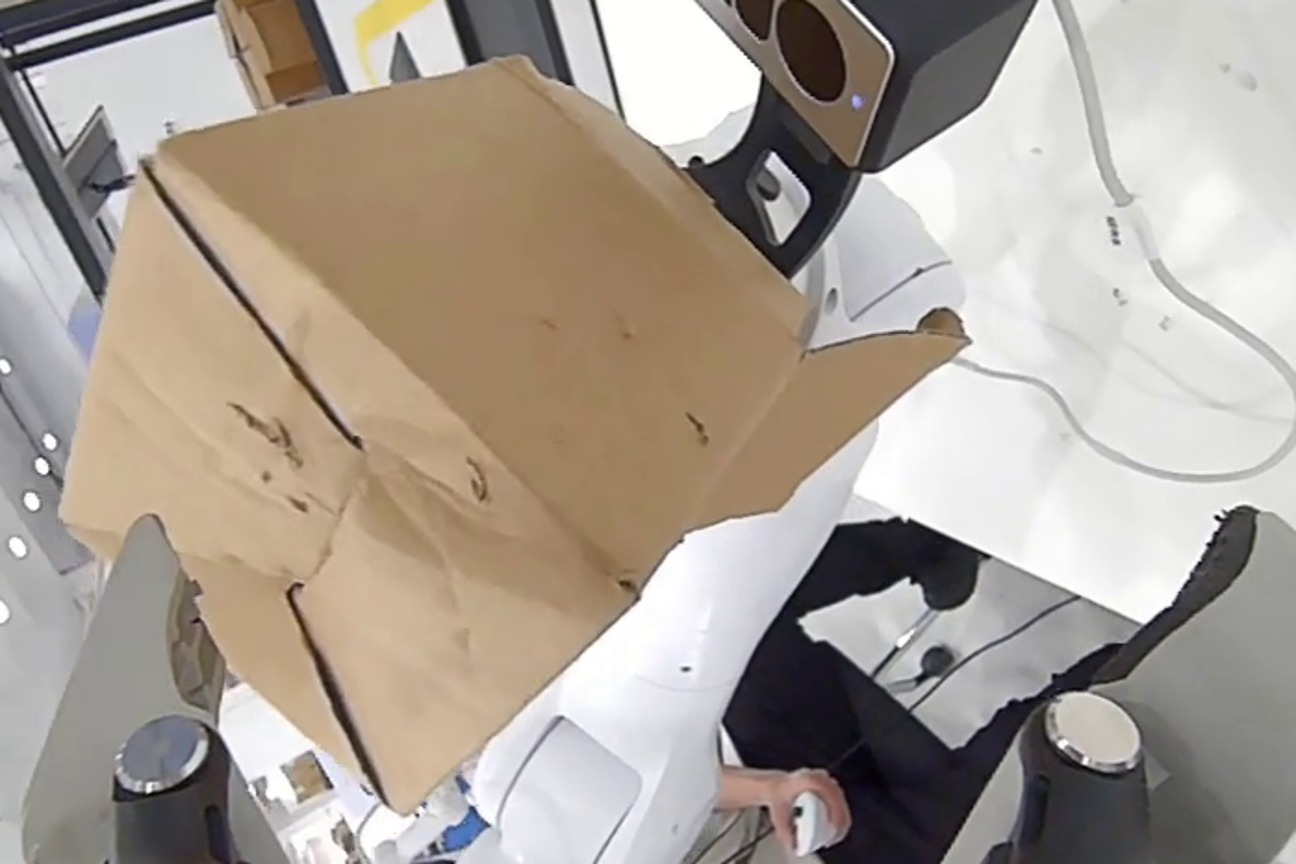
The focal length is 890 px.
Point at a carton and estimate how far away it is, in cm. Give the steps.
Position in the image: (440, 392)
Edges: (170, 138), (661, 563)
Apparent size = √((661 - 170)² + (563 - 138)²) = 649 px
Actual size ≈ 8.3 cm
Distance from the camera = focal length · actual size / apparent size = 890 · 8.3 / 649 = 11.4 cm
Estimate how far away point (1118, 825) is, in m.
0.08
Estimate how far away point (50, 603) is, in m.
4.94
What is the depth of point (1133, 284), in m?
0.35
